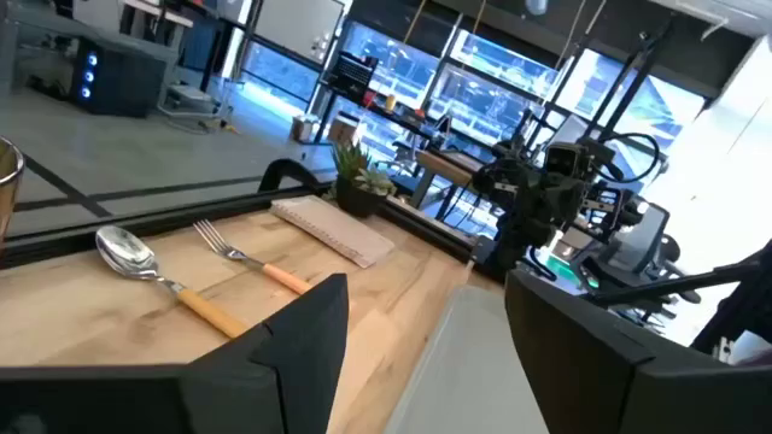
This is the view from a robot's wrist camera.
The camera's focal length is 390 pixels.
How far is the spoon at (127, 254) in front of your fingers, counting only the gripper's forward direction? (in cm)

Roughly 21.6 centimeters ahead of the tips.

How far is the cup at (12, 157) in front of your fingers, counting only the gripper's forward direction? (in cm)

Roughly 5.2 centimeters ahead of the tips.

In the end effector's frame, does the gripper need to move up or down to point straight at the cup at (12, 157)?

In the end effector's frame, pointing straight at the cup at (12, 157) requires the gripper to move up.

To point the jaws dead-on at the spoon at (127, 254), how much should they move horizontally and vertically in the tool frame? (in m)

It's 0.245 meters to the left and 0.090 meters down in the gripper's frame.

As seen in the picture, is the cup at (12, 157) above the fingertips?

Yes.

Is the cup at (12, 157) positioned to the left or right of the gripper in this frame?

Hmm, left.

